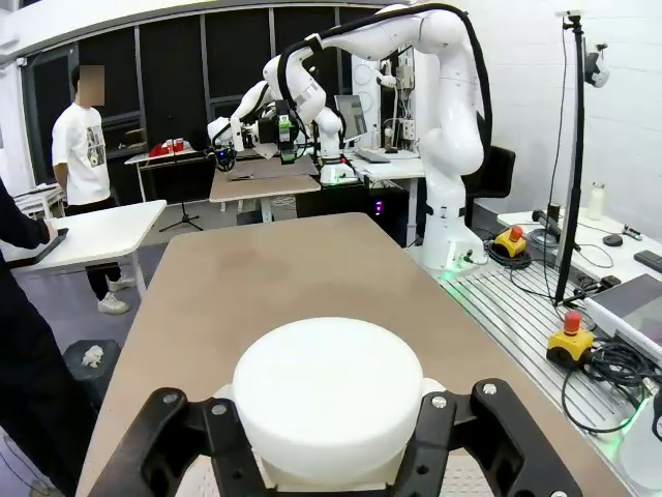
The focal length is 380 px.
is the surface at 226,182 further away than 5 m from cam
No.

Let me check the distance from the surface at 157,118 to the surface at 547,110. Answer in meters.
4.23 m.

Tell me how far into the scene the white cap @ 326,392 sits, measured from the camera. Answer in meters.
0.09 m.

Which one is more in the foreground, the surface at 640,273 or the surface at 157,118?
The surface at 640,273.

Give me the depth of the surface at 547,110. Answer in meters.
2.68 m.

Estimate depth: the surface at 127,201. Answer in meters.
4.30 m.

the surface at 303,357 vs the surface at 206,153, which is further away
The surface at 206,153.

